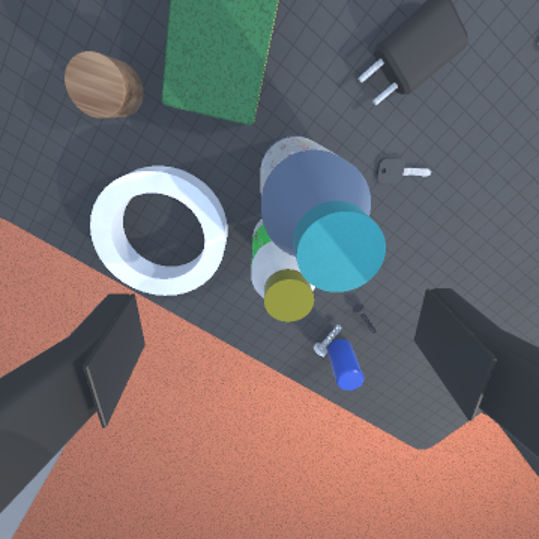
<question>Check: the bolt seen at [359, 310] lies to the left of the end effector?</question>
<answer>no</answer>
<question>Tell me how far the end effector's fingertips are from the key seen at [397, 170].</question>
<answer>approximately 19.7 cm</answer>
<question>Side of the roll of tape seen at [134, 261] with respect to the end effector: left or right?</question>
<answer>left</answer>
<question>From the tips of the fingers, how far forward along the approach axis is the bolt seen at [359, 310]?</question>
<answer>approximately 15.8 cm</answer>
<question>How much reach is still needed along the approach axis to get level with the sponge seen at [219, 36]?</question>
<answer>approximately 13.5 cm</answer>
